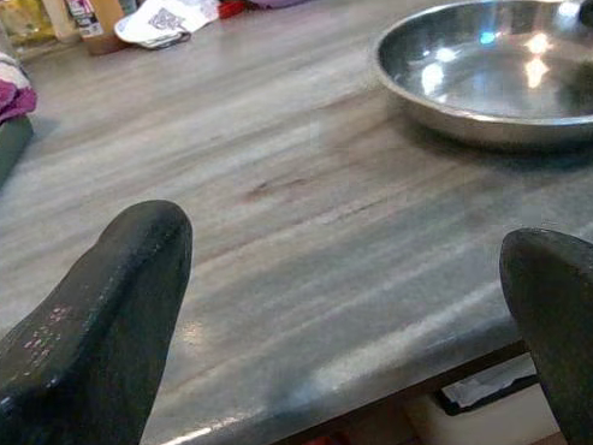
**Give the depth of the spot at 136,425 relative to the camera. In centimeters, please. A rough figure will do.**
8 centimeters

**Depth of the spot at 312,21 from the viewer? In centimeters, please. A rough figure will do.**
49 centimeters

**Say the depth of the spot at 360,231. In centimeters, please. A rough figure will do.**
20 centimeters

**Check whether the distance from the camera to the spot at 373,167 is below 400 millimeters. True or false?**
true

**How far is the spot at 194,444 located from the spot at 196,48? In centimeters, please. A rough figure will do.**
43 centimeters

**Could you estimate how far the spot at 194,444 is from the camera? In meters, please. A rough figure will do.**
0.14 meters

